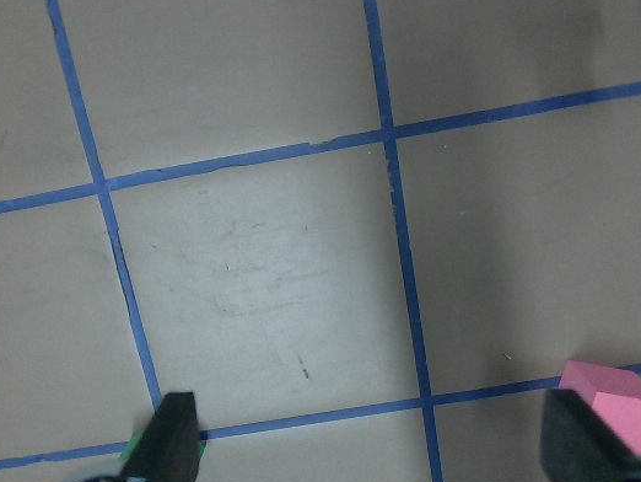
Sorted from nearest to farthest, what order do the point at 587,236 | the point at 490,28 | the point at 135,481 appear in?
1. the point at 135,481
2. the point at 490,28
3. the point at 587,236

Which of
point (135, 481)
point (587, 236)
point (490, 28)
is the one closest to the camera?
point (135, 481)

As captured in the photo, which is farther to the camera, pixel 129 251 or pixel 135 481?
pixel 129 251

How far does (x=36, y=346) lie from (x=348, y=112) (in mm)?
341

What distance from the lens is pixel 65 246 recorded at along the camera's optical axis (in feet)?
1.61

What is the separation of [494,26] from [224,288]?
0.30m

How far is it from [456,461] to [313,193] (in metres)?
0.28

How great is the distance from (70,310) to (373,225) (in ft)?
0.90

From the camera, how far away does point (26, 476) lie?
53.9 centimetres

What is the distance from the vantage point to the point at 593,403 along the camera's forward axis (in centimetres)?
43.6

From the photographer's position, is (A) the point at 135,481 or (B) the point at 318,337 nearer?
(A) the point at 135,481

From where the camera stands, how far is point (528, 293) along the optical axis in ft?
1.59

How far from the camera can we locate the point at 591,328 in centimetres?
48.8

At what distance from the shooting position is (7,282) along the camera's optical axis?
0.50 meters

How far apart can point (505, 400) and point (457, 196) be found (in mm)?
190

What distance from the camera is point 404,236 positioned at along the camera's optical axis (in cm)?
47.7

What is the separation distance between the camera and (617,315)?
1.591 ft

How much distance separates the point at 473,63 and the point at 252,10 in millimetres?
174

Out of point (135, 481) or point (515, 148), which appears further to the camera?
point (515, 148)

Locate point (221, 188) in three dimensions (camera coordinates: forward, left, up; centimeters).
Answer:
(47.5, 8.1, 4.3)

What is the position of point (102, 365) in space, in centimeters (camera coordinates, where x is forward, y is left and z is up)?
(51.2, 19.5, -11.2)

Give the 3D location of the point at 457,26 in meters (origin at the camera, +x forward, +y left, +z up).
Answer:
(0.441, -0.104, 0.163)

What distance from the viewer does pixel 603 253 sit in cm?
47.4
